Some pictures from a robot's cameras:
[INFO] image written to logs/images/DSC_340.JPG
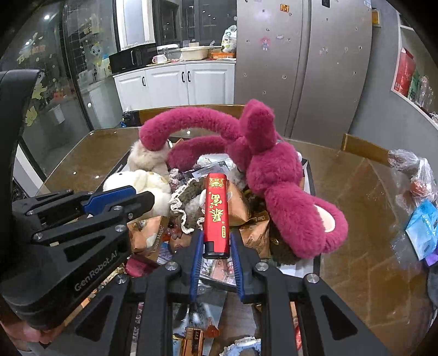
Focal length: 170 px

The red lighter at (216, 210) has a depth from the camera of 134 millimeters.
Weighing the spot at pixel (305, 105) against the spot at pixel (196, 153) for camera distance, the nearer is the spot at pixel (196, 153).
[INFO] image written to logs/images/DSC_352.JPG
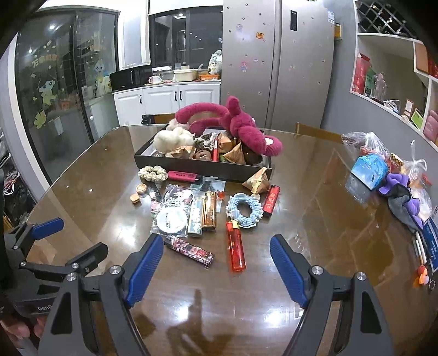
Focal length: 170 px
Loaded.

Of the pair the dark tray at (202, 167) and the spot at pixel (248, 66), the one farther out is the spot at pixel (248, 66).
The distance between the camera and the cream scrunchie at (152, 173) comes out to 324 millimeters.
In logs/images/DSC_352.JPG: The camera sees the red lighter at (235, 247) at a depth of 231 millimeters.
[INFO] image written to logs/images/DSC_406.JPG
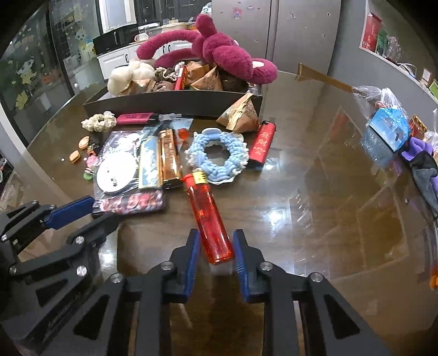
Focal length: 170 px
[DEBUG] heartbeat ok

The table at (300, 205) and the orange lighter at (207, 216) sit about 92 millimeters from each other.
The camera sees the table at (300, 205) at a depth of 150 millimeters.
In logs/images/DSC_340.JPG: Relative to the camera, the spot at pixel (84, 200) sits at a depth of 114 millimeters.
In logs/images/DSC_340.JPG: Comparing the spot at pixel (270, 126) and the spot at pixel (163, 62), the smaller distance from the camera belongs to the spot at pixel (270, 126).
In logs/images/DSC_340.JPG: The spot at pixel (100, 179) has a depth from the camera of 288 millimeters.
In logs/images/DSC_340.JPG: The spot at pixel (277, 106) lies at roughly 984 millimeters from the camera.
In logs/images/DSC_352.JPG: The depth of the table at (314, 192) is 338 millimeters.
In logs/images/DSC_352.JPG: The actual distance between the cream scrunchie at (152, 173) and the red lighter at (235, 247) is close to 217 millimeters.
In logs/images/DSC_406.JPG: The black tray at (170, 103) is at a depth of 207 millimeters.
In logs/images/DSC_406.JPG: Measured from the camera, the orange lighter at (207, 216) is 130 millimeters away.
